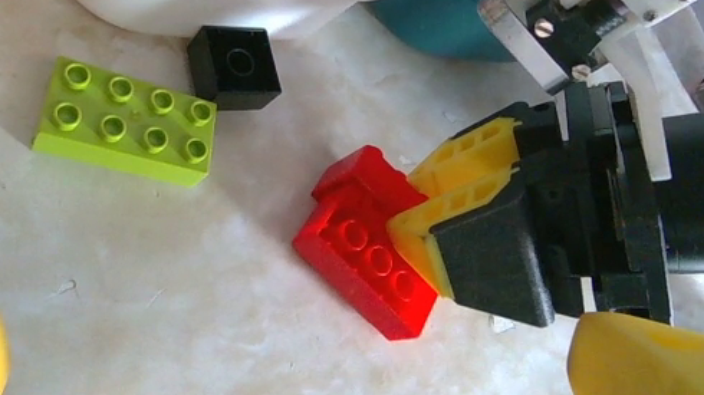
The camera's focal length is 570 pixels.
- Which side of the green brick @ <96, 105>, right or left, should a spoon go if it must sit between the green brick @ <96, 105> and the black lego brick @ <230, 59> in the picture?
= right
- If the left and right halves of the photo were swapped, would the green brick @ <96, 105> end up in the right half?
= yes
